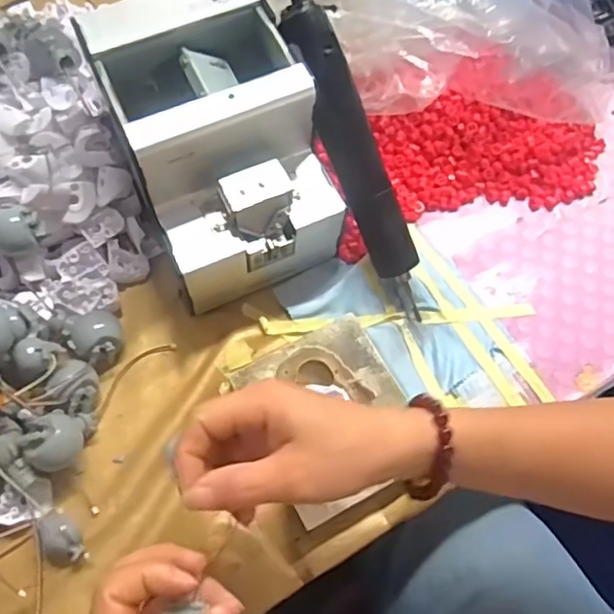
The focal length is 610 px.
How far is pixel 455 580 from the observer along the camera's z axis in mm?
492

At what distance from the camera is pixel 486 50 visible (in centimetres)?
45.9

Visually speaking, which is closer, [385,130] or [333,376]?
[333,376]

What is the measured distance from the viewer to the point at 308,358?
17.42 inches

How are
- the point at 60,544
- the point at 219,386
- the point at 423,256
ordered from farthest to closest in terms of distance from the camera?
the point at 423,256 > the point at 219,386 > the point at 60,544

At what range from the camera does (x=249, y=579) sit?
41.1 cm

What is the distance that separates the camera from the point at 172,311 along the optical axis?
0.478 metres

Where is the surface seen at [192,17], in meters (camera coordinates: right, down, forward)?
(-0.080, -0.202, 0.413)

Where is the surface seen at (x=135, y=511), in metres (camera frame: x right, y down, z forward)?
(-0.119, 0.139, 0.423)

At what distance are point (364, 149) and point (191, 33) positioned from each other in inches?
5.78

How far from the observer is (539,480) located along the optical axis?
0.338m

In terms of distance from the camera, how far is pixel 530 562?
0.496 metres

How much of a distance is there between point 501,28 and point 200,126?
0.250m

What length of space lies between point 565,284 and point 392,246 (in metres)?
0.157

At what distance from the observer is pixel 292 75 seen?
39.1cm

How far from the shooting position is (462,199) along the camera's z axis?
1.746 ft

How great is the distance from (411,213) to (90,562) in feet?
1.175

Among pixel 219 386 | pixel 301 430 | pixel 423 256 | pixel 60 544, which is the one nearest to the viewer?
pixel 301 430

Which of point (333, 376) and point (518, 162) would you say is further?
point (518, 162)

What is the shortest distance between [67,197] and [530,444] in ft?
1.165

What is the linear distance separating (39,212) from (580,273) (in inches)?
16.97

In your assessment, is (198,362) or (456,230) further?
(456,230)

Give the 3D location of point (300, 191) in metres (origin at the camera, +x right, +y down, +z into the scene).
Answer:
(-0.006, -0.085, 0.446)
